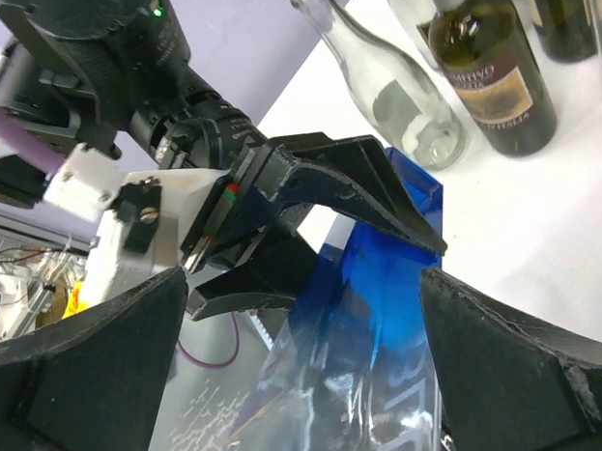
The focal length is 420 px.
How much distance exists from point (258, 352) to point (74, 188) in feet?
1.742

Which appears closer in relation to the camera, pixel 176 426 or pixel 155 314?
pixel 155 314

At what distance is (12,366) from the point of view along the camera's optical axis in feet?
0.212

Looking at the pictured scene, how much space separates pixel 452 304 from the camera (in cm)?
11.5

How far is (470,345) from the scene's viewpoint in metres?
0.103

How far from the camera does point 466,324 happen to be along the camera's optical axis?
10.5 cm

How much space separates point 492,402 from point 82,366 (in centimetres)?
8.7

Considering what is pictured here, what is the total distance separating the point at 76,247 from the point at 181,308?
79.6cm

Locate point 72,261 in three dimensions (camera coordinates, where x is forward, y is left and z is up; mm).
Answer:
(1157, 633, -99)

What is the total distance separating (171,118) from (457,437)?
199 mm

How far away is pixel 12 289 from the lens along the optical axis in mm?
1332

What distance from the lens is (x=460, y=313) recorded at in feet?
0.359

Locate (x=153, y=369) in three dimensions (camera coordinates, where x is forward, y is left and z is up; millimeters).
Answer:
(120, 43, -42)

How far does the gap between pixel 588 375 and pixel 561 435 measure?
0.54 inches

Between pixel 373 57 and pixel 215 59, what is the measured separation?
1.527 ft

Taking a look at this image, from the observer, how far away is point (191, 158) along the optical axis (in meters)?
0.224

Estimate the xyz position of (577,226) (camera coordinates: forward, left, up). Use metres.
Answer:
(0.420, -0.281, -0.001)

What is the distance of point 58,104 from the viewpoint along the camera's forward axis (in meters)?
0.240

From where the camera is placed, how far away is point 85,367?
0.274 feet

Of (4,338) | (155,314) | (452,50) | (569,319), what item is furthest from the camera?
(4,338)

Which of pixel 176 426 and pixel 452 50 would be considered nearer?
pixel 452 50

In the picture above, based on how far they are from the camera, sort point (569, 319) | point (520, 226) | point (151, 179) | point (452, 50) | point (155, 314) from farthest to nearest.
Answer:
point (520, 226) → point (569, 319) → point (452, 50) → point (151, 179) → point (155, 314)

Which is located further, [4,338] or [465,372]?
[4,338]
